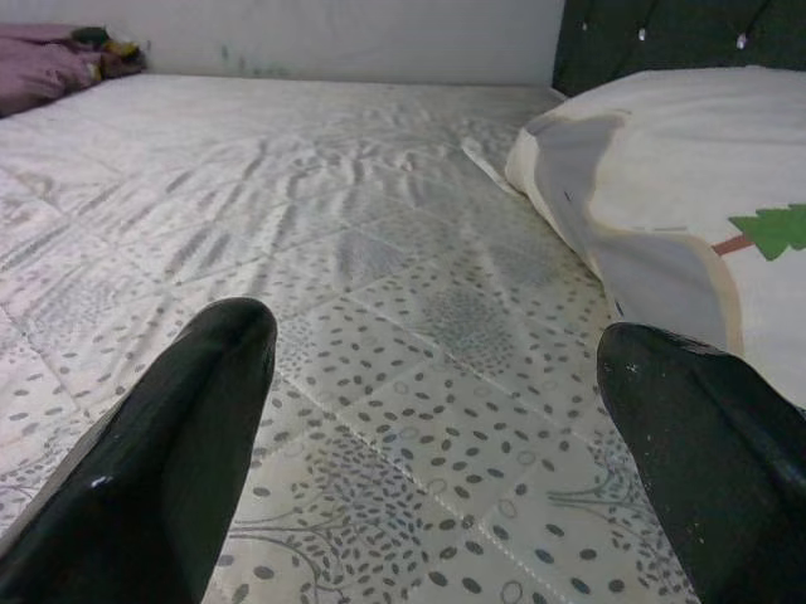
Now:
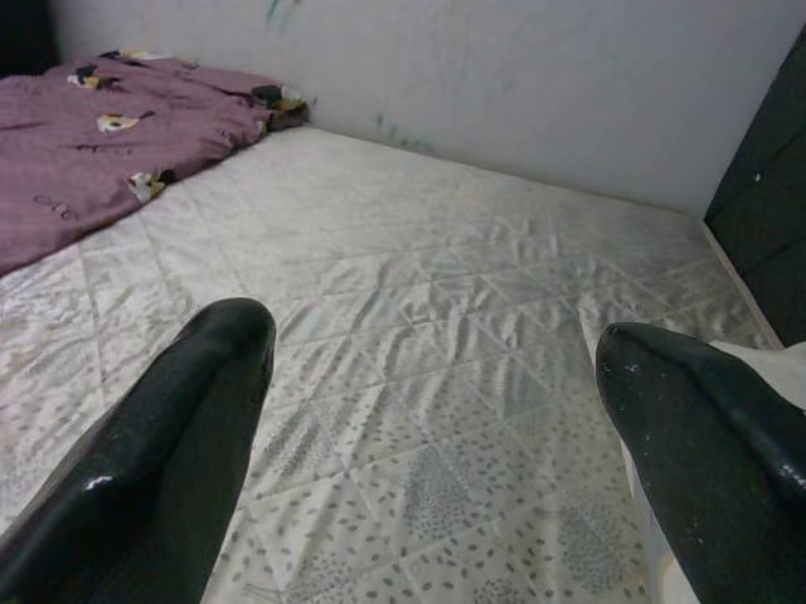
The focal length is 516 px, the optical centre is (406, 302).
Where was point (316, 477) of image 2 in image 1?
[240, 264]
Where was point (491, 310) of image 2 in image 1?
[381, 155]
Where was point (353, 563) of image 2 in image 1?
[300, 305]
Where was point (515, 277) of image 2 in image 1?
[396, 135]
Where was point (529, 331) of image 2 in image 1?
[421, 160]
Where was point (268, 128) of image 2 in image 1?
[102, 75]
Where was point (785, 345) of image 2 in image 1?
hidden
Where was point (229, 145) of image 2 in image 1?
[59, 84]
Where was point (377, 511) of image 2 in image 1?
[312, 273]
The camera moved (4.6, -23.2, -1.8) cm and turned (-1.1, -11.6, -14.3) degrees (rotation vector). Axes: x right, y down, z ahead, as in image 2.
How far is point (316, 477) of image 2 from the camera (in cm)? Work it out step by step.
In image 1: (240, 264)
Lens distortion: small
Corrected for the turn = (240, 264) rotated by (1.1, 11.6, 14.3) degrees = (363, 230)
Disparity in y = 230 - 477 = -247 px
Pixels from centre = 230 - 302 = -72 px
Depth = (focal length * move down - pixels from centre * move ahead) / disparity = (516 * (-23.2) - (-72) * (-1.8)) / (-247) = (-11971.2 - 129.6) / (-247) = -12100.8 / (-247) = 49.0 cm
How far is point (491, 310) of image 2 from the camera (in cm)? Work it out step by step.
In image 1: (381, 155)
Lens distortion: small
Corrected for the turn = (381, 155) rotated by (1.1, 11.6, 14.3) degrees = (525, 153)
Disparity in y = 153 - 310 = -157 px
Pixels from centre = 153 - 302 = -149 px
Depth = (focal length * move down - pixels from centre * move ahead) / disparity = (516 * (-23.2) - (-149) * (-1.8)) / (-157) = (-11971.2 - 268.2) / (-157) = -12239.4 / (-157) = 78.0 cm
